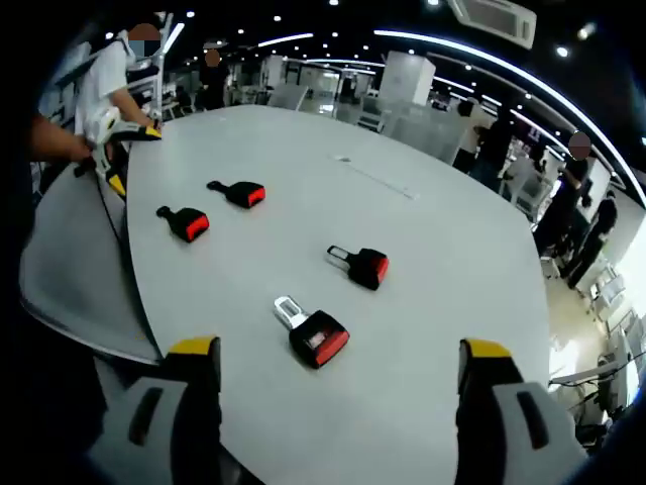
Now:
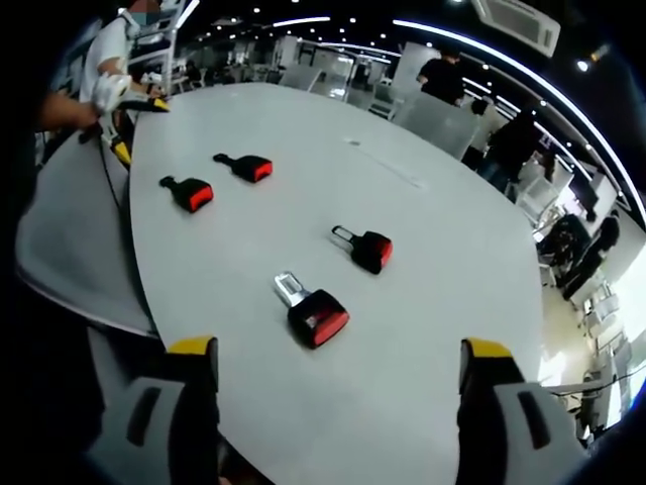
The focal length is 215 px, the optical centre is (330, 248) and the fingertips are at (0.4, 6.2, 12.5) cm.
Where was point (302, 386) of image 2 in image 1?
[306, 405]
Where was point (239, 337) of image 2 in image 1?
[243, 357]
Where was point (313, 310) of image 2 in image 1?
[313, 331]
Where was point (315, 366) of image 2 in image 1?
[318, 384]
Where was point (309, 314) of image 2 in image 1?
[310, 335]
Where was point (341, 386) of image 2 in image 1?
[344, 403]
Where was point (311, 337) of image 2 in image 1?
[313, 358]
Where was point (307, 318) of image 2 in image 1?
[308, 340]
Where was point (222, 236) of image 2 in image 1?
[220, 264]
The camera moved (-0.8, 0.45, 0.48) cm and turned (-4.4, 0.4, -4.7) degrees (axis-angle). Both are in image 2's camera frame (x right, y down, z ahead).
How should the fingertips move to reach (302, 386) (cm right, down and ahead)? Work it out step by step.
In image 1: (306, 405)
Lens distortion: too large to triangulate
Estimated depth: about 16.9 cm
Right of the camera: about -2.7 cm
Down from the camera: about 12.9 cm
From the fingertips = (right, down, depth) - fingertips = (-2.7, 12.9, 16.9) - (0.4, 6.2, 12.5) = (-3.1, 6.7, 4.4) cm
Is that point where the fingertips would close? no
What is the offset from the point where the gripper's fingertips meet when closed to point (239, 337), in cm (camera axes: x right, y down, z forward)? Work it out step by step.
In image 1: (243, 357)
Lens distortion: too large to triangulate
Estimated depth: about 18.5 cm
Right of the camera: about -9.0 cm
Down from the camera: about 8.8 cm
From the fingertips = (right, down, depth) - fingertips = (-9.0, 8.8, 18.5) - (0.4, 6.2, 12.5) = (-9.4, 2.6, 6.0) cm
Is that point where the fingertips would close? no
